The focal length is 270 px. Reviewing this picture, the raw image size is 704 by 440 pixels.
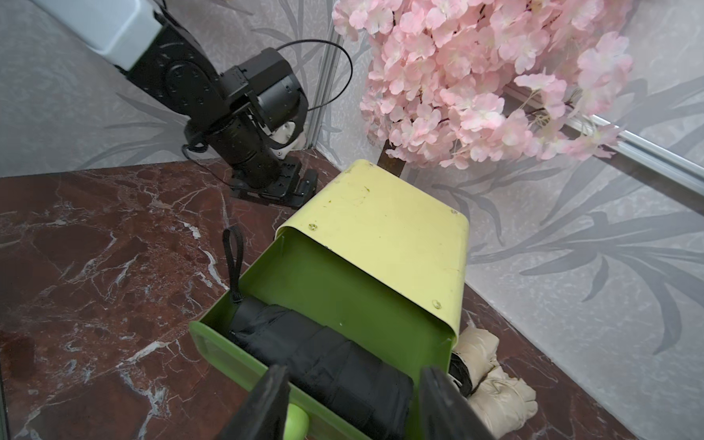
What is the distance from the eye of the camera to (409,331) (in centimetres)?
28.7

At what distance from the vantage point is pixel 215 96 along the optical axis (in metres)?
0.265

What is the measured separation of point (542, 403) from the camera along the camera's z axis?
477 millimetres

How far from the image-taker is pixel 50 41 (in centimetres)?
44.4

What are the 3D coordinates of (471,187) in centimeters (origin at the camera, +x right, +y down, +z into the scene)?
(28.7, -7.2, 63.8)

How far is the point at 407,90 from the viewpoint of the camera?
36.8cm

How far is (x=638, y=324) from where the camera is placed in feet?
1.614

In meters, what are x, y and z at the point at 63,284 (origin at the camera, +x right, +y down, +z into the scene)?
(-0.388, 0.082, 0.356)

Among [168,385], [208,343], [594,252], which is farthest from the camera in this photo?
[594,252]

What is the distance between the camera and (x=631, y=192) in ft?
1.517

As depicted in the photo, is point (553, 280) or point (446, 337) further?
point (553, 280)

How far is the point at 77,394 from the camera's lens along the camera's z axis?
0.933 ft

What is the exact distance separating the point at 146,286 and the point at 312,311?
0.286m

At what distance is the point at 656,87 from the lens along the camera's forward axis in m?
0.417

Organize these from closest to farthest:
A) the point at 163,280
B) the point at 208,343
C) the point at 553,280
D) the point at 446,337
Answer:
the point at 208,343 < the point at 446,337 < the point at 163,280 < the point at 553,280

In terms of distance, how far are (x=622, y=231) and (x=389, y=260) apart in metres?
0.503

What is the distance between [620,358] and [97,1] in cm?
87.8

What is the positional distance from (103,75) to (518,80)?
0.696 meters

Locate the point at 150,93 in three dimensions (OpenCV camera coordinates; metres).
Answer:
(-0.179, -0.105, 0.238)

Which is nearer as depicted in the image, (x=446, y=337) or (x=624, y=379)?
(x=446, y=337)

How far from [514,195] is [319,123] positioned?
0.619m

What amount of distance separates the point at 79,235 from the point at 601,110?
0.696 meters
